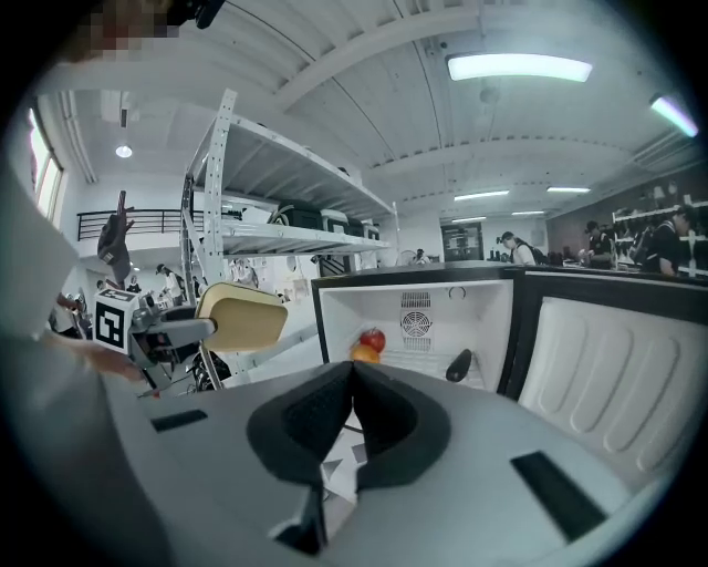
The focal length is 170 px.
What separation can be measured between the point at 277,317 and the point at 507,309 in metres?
0.41

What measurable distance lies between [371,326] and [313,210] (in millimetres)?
800

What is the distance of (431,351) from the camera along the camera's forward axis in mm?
472

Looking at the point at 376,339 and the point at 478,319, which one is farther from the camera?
the point at 376,339

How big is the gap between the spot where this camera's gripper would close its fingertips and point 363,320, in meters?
0.47

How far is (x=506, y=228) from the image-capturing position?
13.679 ft

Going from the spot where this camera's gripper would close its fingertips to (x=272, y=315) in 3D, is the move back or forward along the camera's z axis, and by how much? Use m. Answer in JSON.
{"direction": "forward", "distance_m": 0.184}

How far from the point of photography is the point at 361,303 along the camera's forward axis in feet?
1.82

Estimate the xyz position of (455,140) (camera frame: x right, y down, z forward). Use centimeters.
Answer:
(145.0, -200.2, 173.6)

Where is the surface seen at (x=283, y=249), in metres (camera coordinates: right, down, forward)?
(-0.517, -0.230, 1.176)

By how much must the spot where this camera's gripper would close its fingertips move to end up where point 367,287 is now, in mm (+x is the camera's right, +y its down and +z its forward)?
(36, -40, 220)

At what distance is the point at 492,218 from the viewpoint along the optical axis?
4322 millimetres

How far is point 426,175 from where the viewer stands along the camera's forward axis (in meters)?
2.86

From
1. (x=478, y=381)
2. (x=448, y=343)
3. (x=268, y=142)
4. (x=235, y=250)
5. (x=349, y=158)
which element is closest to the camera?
(x=478, y=381)

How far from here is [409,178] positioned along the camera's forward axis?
3.02 m

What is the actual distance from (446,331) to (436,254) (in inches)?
202.59

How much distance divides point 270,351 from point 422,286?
1.762ft

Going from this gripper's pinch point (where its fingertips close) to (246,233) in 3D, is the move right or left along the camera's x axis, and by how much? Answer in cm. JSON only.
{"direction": "left", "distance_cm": 33.6}

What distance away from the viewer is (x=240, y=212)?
560.8 centimetres

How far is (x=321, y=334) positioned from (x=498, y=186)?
16.728ft

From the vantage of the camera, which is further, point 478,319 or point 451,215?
point 451,215

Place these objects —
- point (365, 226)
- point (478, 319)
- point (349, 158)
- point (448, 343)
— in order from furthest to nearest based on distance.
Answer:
point (349, 158), point (365, 226), point (448, 343), point (478, 319)

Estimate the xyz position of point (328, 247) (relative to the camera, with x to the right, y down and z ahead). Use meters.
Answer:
(-0.201, -0.263, 1.299)

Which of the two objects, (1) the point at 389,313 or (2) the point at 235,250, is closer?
(1) the point at 389,313

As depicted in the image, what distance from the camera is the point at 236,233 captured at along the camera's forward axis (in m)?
0.44

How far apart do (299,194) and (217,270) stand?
1.00 metres

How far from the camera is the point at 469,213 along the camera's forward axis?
4.49m
